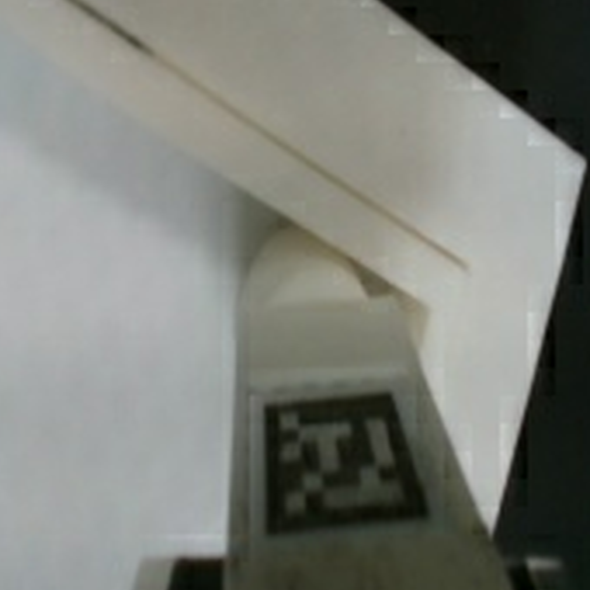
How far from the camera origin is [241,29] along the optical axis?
0.332 ft

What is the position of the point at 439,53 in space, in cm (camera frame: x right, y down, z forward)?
(2.8, -2.7, 10.7)

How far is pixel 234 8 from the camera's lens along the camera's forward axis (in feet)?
0.330

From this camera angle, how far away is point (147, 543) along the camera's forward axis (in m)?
0.141

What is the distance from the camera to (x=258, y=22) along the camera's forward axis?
0.102 m

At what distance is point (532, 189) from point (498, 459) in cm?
3.5

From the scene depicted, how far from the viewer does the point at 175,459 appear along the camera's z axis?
0.455 ft

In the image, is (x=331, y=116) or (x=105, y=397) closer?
(x=331, y=116)

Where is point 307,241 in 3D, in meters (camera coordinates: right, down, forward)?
(0.003, -0.007, 0.121)

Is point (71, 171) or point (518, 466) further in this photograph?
point (518, 466)

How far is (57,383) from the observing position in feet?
0.434

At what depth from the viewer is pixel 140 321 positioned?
0.435 feet

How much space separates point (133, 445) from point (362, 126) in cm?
7.3

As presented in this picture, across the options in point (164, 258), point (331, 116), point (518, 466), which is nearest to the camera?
point (331, 116)

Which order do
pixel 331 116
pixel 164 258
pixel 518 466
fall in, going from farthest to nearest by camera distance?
pixel 518 466, pixel 164 258, pixel 331 116

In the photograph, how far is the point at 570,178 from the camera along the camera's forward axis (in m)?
0.115

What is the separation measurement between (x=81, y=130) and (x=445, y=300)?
0.083 meters

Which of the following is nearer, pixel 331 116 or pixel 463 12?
pixel 331 116

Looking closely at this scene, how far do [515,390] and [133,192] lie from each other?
9.0 centimetres

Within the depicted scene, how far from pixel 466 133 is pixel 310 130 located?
0.032 metres

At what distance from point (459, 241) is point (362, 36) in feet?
0.104

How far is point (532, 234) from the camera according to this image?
11.5cm

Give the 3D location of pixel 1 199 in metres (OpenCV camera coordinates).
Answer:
(-0.065, -0.012, 0.125)
